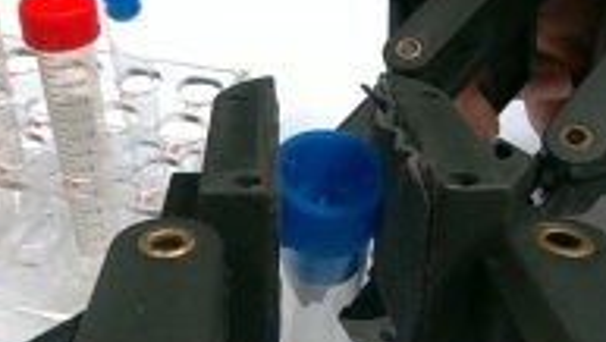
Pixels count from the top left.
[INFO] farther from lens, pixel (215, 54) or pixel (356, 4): pixel (356, 4)
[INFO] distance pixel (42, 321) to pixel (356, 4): 30 cm
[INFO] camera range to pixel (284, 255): 9 cm
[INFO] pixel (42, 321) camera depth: 25 cm
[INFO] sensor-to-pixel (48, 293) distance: 26 cm
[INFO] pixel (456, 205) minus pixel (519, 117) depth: -30 cm
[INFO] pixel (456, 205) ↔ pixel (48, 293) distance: 22 cm
